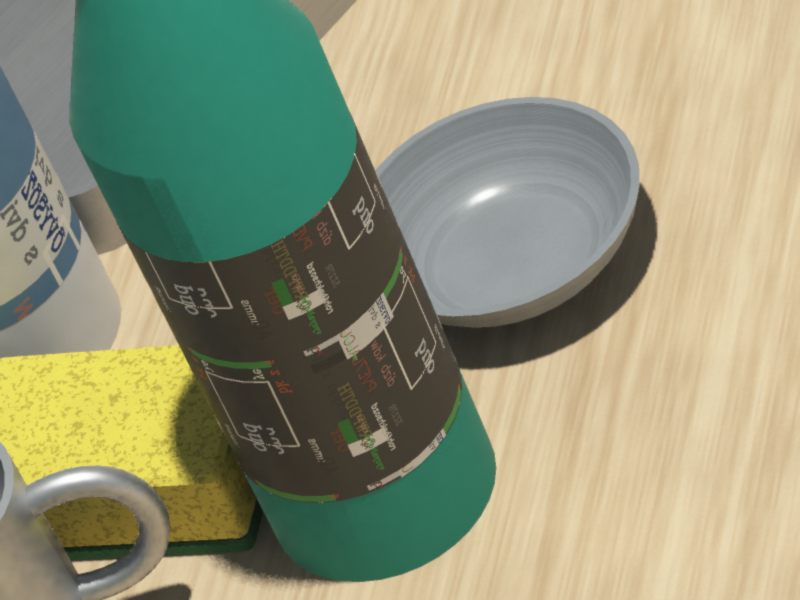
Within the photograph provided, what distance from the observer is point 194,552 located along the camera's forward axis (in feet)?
3.679

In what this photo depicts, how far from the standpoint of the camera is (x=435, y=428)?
1.065 m

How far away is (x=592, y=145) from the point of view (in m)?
1.171

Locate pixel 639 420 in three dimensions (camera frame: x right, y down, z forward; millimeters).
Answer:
(77, 39, 1106)

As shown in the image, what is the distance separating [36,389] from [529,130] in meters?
0.192

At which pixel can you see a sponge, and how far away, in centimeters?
(132,434), 111.5 centimeters

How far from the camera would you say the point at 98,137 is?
3.195 feet

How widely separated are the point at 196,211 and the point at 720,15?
1.028 ft

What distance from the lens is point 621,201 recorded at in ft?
3.782

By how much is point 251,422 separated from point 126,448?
79mm

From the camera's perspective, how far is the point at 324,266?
1.002 m

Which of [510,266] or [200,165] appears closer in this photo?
[200,165]

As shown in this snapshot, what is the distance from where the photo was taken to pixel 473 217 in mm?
1187

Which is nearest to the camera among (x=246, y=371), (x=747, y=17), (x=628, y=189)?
(x=246, y=371)

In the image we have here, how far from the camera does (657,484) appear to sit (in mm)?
1085

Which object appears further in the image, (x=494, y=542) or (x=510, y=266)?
(x=510, y=266)

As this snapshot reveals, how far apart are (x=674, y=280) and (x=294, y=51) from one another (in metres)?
0.218

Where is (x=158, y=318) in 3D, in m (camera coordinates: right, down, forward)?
(-0.085, 0.006, 1.206)

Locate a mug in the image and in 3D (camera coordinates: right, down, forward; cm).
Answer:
(43, 552), at (-11.1, 7.8, 107.1)
